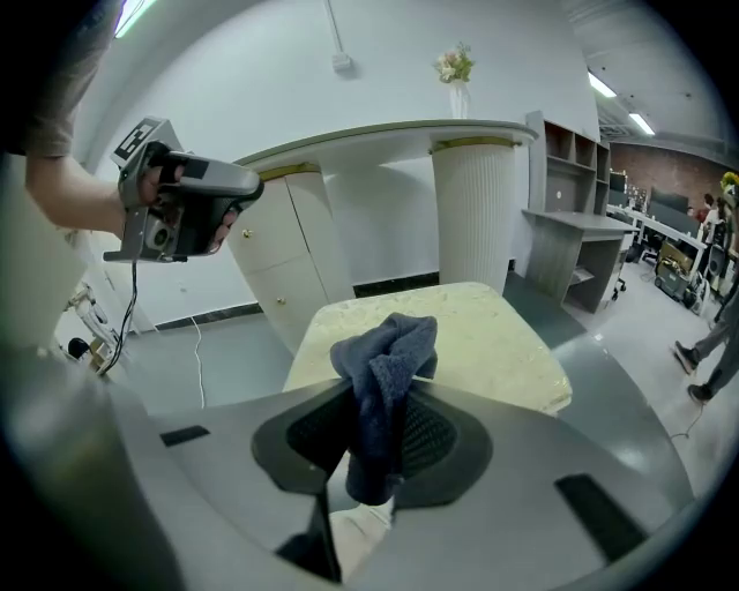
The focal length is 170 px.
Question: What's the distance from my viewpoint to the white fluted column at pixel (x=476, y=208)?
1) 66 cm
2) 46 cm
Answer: 2)

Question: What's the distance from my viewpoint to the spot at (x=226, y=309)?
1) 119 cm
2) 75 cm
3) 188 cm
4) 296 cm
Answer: 1)

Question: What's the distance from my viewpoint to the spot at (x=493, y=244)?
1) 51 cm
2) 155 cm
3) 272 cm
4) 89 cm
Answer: 1)

